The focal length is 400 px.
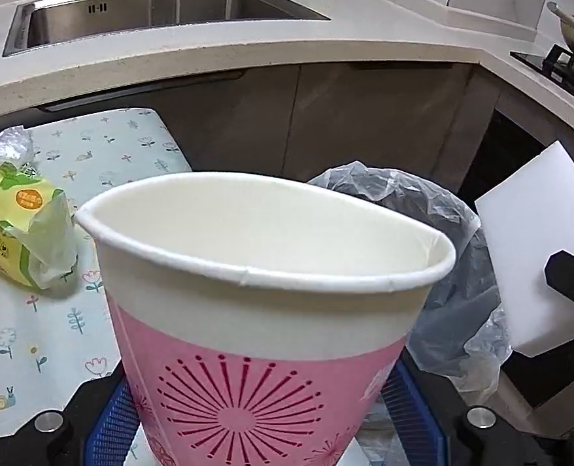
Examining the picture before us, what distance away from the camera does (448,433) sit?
7.1 centimetres

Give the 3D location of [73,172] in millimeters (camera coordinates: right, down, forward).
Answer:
(-219, -62, 370)

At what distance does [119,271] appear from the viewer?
0.065 meters

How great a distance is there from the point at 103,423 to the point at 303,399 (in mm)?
43

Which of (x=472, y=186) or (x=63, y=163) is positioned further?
(x=472, y=186)

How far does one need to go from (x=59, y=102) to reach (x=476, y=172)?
0.940 meters

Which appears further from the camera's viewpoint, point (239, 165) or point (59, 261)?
point (239, 165)

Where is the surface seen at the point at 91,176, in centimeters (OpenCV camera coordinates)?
(-19.6, -5.7, 36.9)

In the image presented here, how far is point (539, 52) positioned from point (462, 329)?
115.6cm

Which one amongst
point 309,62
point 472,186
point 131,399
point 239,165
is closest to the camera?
point 131,399

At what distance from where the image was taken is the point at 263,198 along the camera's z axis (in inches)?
4.81

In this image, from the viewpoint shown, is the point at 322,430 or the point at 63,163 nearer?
the point at 322,430

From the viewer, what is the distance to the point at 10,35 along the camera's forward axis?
500mm

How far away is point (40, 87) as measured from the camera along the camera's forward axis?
0.403 m

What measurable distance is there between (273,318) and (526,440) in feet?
0.219

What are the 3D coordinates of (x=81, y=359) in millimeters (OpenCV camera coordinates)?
(-137, 86, 235)

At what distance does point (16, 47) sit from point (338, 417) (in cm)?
67.8

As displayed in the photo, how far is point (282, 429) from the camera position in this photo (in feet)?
0.241

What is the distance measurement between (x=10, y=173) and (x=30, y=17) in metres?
0.628

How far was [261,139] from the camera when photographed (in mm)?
681

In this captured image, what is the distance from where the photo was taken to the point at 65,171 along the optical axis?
1.212 feet

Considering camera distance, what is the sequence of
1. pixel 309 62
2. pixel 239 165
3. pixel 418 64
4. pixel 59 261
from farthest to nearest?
pixel 418 64
pixel 239 165
pixel 309 62
pixel 59 261

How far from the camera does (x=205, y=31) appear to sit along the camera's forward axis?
0.540 meters
